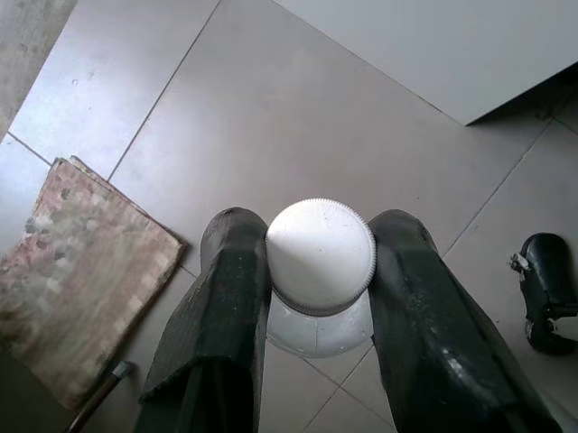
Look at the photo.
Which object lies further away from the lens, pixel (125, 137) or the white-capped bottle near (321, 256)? pixel (125, 137)
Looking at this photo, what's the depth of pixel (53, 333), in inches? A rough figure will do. about 29 in
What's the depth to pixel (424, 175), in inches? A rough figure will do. about 25 in
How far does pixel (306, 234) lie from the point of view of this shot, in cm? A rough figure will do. about 8 cm
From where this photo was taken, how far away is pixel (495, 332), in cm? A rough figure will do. about 6 cm
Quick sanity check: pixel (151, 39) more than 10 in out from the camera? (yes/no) yes
